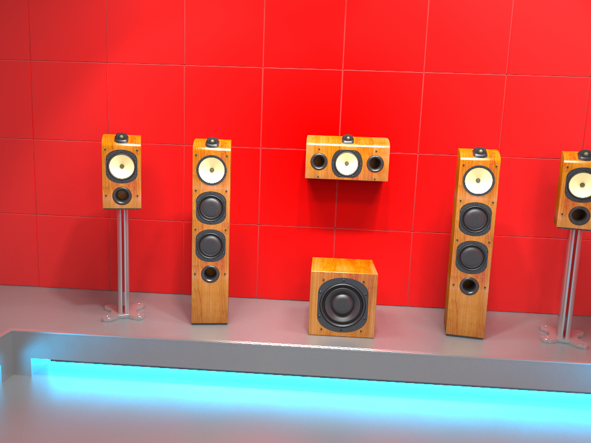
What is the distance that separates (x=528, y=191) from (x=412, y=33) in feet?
4.01

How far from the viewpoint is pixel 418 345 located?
2.71 metres

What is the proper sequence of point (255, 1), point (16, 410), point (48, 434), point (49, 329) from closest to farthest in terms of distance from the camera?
point (48, 434) < point (16, 410) < point (49, 329) < point (255, 1)

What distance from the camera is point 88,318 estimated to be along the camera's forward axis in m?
2.93

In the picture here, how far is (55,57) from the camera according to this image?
327 centimetres

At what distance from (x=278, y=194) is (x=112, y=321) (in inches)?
49.5

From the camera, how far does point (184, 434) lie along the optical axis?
88.6 inches

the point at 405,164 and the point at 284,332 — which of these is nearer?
the point at 284,332

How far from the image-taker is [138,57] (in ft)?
10.6

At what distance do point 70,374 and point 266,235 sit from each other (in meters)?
1.40

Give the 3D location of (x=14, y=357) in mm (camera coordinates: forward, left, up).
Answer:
(2731, 1498, -728)

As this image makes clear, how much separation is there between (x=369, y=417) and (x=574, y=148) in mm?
2083

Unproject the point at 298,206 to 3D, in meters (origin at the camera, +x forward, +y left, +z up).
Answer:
(3.32, -0.02, 0.10)

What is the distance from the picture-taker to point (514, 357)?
258cm

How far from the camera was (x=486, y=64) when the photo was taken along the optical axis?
3129mm

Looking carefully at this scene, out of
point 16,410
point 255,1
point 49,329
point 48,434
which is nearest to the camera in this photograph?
point 48,434

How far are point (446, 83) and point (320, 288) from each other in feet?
4.93

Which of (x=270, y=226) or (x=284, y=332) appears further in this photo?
(x=270, y=226)

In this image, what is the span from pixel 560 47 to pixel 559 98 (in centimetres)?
30

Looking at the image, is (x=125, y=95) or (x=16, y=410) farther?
(x=125, y=95)

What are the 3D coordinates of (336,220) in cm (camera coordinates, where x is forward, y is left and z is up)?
(332, -26, 1)

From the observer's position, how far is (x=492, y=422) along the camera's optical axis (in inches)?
96.1

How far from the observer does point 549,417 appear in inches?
98.8
